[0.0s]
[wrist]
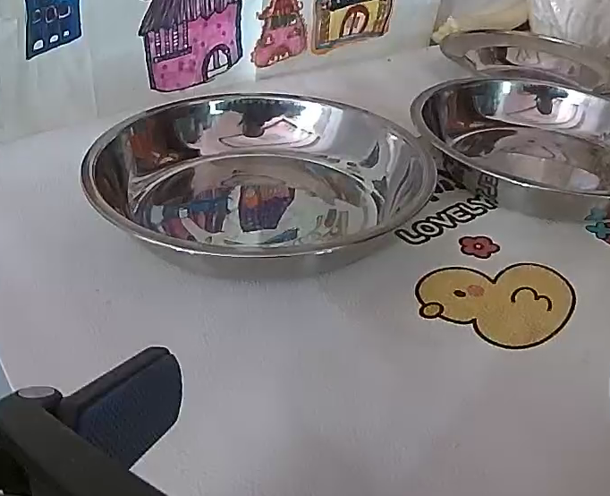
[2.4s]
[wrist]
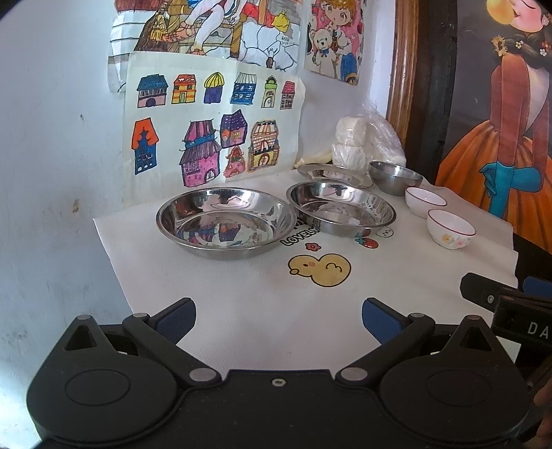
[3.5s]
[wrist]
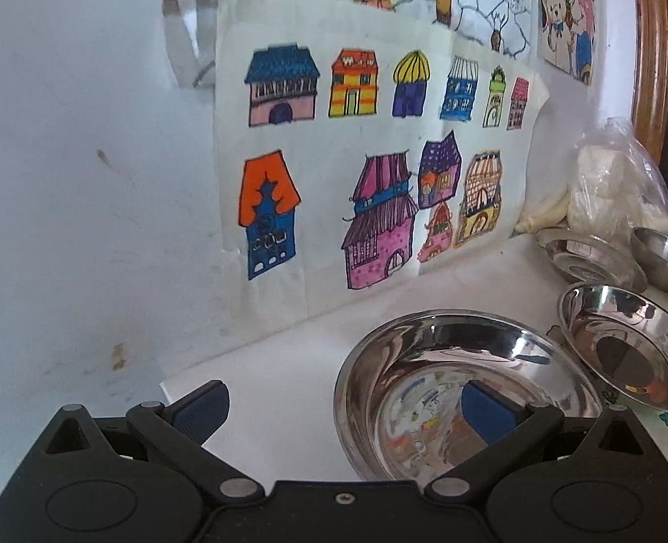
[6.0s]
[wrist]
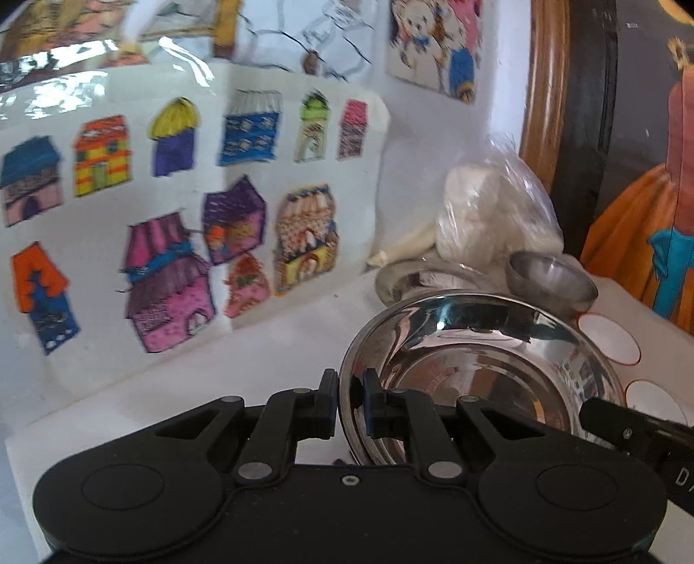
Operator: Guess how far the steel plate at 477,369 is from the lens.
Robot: 7.4 inches
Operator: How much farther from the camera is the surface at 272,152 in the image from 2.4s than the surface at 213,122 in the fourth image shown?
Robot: 12.5 inches
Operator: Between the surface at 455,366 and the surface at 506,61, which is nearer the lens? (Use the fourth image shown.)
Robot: The surface at 455,366
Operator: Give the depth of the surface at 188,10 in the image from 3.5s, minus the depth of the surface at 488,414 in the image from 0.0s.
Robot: -3.2 inches
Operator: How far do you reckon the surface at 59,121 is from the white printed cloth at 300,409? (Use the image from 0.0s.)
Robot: 10.3 inches
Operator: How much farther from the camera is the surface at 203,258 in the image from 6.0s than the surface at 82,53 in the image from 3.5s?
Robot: 4.8 inches
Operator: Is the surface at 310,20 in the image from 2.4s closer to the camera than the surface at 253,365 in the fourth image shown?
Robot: No
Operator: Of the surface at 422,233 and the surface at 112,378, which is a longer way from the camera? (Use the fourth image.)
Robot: The surface at 422,233
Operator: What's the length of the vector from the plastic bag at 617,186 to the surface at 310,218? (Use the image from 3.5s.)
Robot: 17.1 inches
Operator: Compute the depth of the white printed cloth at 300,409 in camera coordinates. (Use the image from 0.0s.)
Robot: 8.6 inches
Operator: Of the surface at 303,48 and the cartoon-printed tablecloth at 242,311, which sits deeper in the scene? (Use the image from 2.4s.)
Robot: The surface at 303,48
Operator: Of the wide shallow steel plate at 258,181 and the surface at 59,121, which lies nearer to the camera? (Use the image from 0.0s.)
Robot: The wide shallow steel plate at 258,181
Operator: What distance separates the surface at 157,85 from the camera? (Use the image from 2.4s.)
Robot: 11.4 inches
